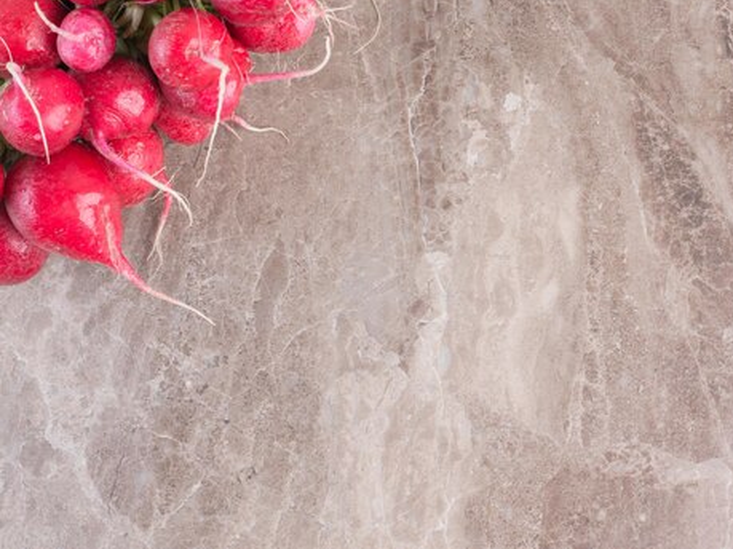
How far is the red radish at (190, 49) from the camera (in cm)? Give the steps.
Edge pixels: (147, 48), (234, 48)
Real size ≈ 3.0 cm
Apparent size = 234 - 147 = 87 px
Focal length ≈ 2010 px
Distance = focal length * real size / apparent size = 2010 * 3.0 / 87 = 69.3 cm
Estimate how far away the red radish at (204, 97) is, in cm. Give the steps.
Edge pixels: (167, 100), (245, 83)
Real size ≈ 2.9 cm
Apparent size = sqrt((245 - 167)^2 + (100 - 83)^2) = 80 px
Distance = focal length * real size / apparent size = 2010 * 2.9 / 80 = 72.9 cm
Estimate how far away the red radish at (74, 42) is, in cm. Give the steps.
Edge pixels: (33, 4), (112, 58)
Real size ≈ 3.3 cm
Apparent size = sqrt((112 - 33)^2 + (58 - 4)^2) = 96 px
Distance = focal length * real size / apparent size = 2010 * 3.3 / 96 = 69.1 cm
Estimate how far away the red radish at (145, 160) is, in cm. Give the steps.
Edge pixels: (137, 133), (137, 204)
Real size ≈ 2.6 cm
Apparent size = 204 - 133 = 71 px
Distance = focal length * real size / apparent size = 2010 * 2.6 / 71 = 73.6 cm
